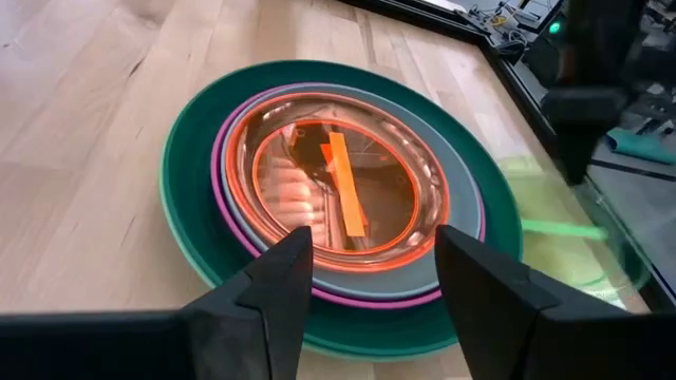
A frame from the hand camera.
**Say which is nearer to the lens: the spot at (278, 318) or the spot at (248, 197).**
spot at (278, 318)

**What's the straight distance from the spot at (43, 220) over to the spot at (278, 318) in centimeters? Leave out the unit.**
20.0

**What's the camera depth reading for the spot at (206, 167) in centimeters? Leave out the unit.**
20.3

**please estimate depth for the spot at (590, 328)
(in centimeters) Leave out the unit.**
4.7

**How much extra depth does the spot at (265, 56) have over the spot at (315, 70) in centimeters? Leave out the unit.**
8.8

**I'd like the distance from the camera to the spot at (43, 220). (in centimeters) Leave out the unit.**
19.4

**what's the real distance the spot at (590, 328) to the spot at (315, 70)
(in centimeters) Leave out the unit.**
27.0

**Tell me the distance between the spot at (248, 197) and the spot at (206, 167). (in centimeters) Leave out the unit.**
3.5

